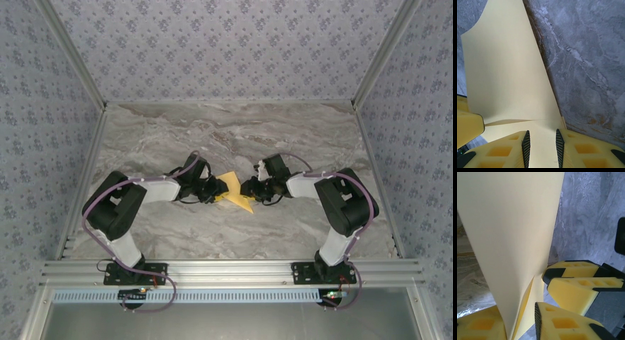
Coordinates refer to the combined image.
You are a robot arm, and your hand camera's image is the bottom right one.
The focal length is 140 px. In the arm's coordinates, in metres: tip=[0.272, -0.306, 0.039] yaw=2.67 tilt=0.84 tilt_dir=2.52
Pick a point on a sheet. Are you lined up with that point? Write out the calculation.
Sheet: at (509, 235)
Spot straight below the gripper: (514, 302)
Error right in the image ≈ 0.007 m (measured parallel to the ground, though from here the point appears left of the landing spot)
Error up in the image ≈ 0.046 m
Image right, in the arm's axes = (cos(yaw), sin(yaw)) = (cos(2.67), sin(2.67)) = (-0.891, 0.454)
Image up, in the arm's axes = (-sin(yaw), cos(yaw)) = (-0.454, -0.891)
Move = error right · image right + error up · image up = 0.007 · (-0.891, 0.454) + 0.046 · (-0.454, -0.891) = (-0.027, -0.038) m
Target = tip + move = (0.272, -0.306) + (-0.027, -0.038) = (0.245, -0.344) m
Distance to move = √((-0.027)² + (-0.038)²) = 0.047 m
Lined up (within 0.02 m)? 0.047 ≥ 0.02, so no
